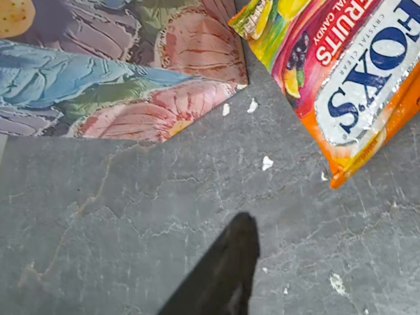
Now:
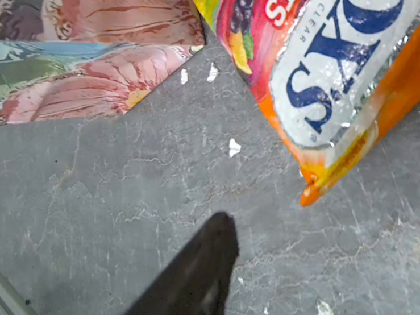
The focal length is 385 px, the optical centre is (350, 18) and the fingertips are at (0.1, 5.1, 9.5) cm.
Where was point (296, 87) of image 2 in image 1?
[335, 104]
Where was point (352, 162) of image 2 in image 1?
[367, 156]
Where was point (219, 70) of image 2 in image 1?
[259, 103]
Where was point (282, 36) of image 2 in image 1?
[327, 71]
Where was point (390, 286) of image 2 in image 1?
[387, 252]
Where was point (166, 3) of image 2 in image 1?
[225, 50]
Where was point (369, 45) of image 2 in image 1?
[384, 77]
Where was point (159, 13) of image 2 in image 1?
[221, 57]
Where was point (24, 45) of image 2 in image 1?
[139, 69]
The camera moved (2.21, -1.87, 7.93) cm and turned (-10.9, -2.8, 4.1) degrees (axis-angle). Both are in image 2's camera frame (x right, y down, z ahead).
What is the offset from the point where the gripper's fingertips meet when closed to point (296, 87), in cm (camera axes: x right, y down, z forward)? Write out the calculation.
In image 1: (335, 104)
Lens distortion: small
With the camera's turn undone = (335, 104) rotated by (10.9, 2.8, -4.1) degrees = (357, 30)
Parallax in x = 357 - 296 = 61 px
Pixels from centre = 357 - 350 = 7 px
Depth = (focal length * move right - pixels from centre * move ahead) / parallax = (385 * 2.21 - 7 * 7.93) / 61 = (850.85 - 55.51) / 61 = 795.34 / 61 = 13.0 cm
Right of the camera = (x - centre x) * depth / focal length = (296 - 350) * 13.0 / 385 = -1.8 cm
Down from the camera = (y - centre y) * depth / focal length = (87 - 18) * 13.0 / 385 = 2.3 cm
From the fingertips = (right, down, depth) - fingertips = (-1.8, 2.3, 13.0) - (0.1, 5.1, 9.5) = (-1.9, -2.8, 3.5) cm
Between the fingers? no
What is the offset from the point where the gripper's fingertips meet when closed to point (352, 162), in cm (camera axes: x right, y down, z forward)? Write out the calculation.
In image 1: (367, 156)
Lens distortion: small
With the camera's turn undone = (367, 156) rotated by (10.9, 2.8, -4.1) degrees = (392, 76)
Parallax in y = 76 - 162 = -86 px
Pixels from centre = 76 - 18 = 58 px
Depth = (focal length * move down - pixels from centre * move ahead) / parallax = (385 * (-1.87) - 58 * 7.93) / (-86) = (-719.95 - 459.94) / (-86) = -1179.89 / (-86) = 13.7 cm
Right of the camera ~ 0.1 cm
Down from the camera ~ 4.8 cm
From the fingertips = (right, down, depth) - fingertips = (0.1, 4.8, 13.7) - (0.1, 5.1, 9.5) = (0.0, -0.3, 4.2) cm
Between the fingers? no
